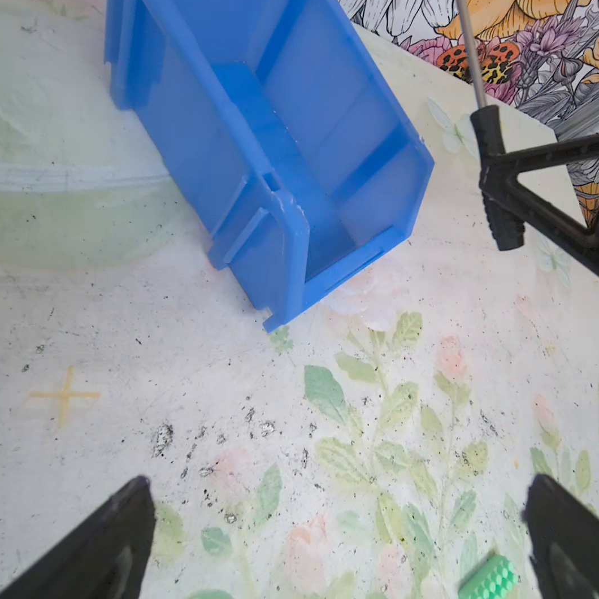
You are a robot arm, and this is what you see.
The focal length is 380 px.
Tell me the up/down offset of the green studded brick seen at (486, 589) relative to the end effector's line of sight in the wrist image. Answer in inches.
=> In gripper coordinates, the vertical delta from the gripper's pointing axis to the green studded brick seen at (486, 589) is 10.6 in down.
Compute the distance along the gripper's forward axis from the finger tips to the green studded brick seen at (486, 589). Answer in inches.
=> In the gripper's forward direction, the gap from the tips to the green studded brick seen at (486, 589) measures 4.5 in.
how far is the green studded brick seen at (486, 589) off the gripper centerline, left or right in inches?
=> Compared with the fingertips, the green studded brick seen at (486, 589) sits off to the side by 4.8 in to the right.
